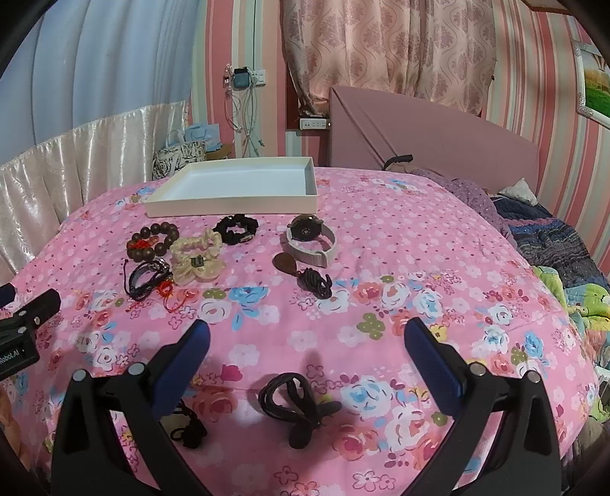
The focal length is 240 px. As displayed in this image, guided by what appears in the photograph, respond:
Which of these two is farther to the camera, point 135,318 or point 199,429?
point 135,318

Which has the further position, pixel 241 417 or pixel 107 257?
pixel 107 257

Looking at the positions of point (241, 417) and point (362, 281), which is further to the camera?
point (362, 281)

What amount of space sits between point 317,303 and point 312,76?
4.095 ft

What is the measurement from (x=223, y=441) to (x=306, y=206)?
34.2 cm

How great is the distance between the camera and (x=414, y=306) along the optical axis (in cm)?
22.8

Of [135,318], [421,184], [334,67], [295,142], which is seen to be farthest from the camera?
[295,142]

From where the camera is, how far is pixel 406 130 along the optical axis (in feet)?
3.695

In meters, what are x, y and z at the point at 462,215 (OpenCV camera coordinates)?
(0.324, -0.067, 0.406)

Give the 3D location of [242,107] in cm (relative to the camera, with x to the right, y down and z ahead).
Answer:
(-34.4, -76.8, 109.7)

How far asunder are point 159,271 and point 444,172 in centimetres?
153.7

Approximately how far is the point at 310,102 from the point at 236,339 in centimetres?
125.8

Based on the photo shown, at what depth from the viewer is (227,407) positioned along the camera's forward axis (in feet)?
0.473

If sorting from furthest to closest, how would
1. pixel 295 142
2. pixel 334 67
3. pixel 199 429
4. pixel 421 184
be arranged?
pixel 295 142
pixel 334 67
pixel 421 184
pixel 199 429

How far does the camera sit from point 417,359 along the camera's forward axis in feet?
0.288

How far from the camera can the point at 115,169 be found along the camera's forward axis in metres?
0.587

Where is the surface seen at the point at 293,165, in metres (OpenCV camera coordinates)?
(-0.030, -0.209, 0.572)

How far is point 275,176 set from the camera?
0.535 metres

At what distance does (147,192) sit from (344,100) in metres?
1.035

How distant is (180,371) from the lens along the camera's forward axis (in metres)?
0.073

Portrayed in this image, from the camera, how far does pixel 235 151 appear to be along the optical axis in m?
1.239

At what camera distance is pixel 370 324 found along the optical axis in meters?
0.213

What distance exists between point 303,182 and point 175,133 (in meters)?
1.022
